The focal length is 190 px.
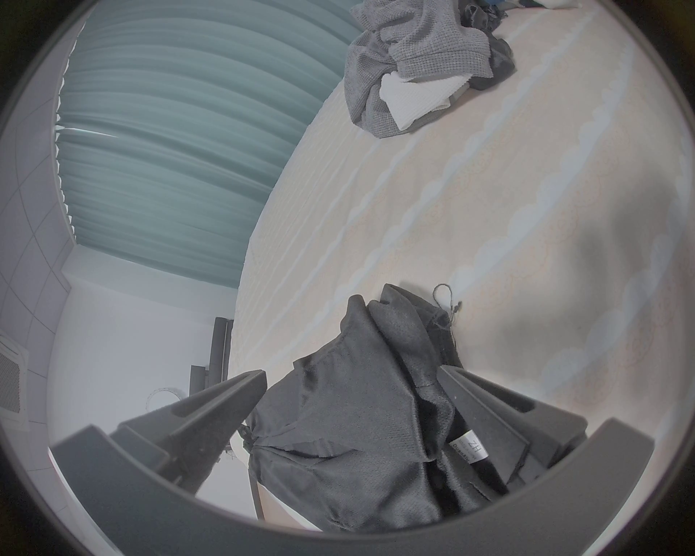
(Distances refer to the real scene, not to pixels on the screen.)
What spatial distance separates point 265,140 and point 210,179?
0.562 metres

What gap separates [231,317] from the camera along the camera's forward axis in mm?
2188

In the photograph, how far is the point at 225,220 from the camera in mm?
1542

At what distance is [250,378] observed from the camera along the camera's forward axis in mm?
73

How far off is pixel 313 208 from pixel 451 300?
32.1 centimetres

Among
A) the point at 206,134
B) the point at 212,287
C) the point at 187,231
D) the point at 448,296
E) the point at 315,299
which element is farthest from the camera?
the point at 212,287

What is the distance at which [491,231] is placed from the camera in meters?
0.102

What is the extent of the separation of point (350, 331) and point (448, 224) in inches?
4.64

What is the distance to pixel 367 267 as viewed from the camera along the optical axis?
0.626 feet

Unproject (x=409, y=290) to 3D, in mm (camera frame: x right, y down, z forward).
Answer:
(50, 10, 144)

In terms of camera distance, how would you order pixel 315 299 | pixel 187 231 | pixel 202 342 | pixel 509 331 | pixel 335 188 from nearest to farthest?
pixel 509 331 → pixel 315 299 → pixel 335 188 → pixel 187 231 → pixel 202 342

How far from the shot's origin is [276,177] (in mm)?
1341

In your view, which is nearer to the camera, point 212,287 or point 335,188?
point 335,188

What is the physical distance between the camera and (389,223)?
0.181 m

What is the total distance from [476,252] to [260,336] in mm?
502

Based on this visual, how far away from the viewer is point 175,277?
6.122 feet

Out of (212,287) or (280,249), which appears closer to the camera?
(280,249)

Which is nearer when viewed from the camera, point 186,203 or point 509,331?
point 509,331

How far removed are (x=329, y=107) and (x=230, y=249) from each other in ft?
5.796

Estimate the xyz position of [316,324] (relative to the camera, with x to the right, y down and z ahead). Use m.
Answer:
(-0.040, 0.062, 0.243)

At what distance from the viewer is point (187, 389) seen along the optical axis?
149.9 centimetres

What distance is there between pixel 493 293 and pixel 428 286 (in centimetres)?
4.6

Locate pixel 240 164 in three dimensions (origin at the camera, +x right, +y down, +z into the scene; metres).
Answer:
(-0.808, -0.864, 1.177)
